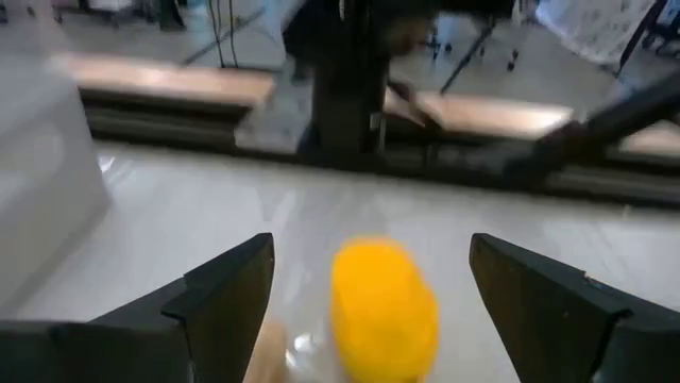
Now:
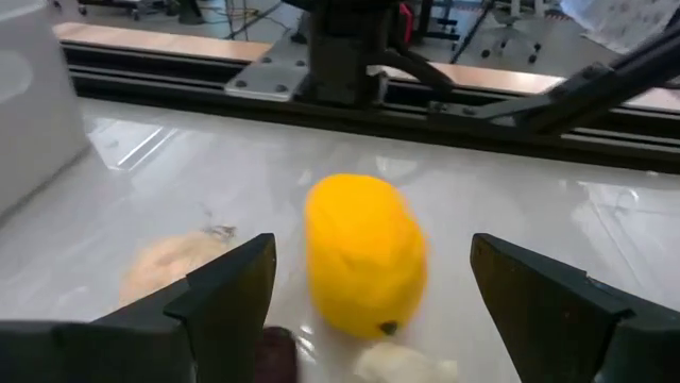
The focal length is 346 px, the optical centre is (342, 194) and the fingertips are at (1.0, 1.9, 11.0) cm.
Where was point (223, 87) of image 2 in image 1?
[230, 135]
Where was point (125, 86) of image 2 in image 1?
[132, 130]
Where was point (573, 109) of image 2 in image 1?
[556, 159]
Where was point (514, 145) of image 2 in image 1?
[504, 188]
